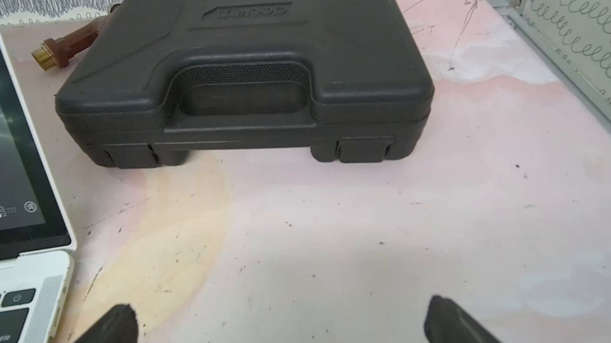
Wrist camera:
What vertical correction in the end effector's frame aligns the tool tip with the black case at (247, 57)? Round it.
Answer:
Move the gripper 0.04 m up.
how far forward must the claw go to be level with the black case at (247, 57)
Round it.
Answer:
About 0.15 m along the axis.
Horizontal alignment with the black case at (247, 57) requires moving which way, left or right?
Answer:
From what I can see, left.
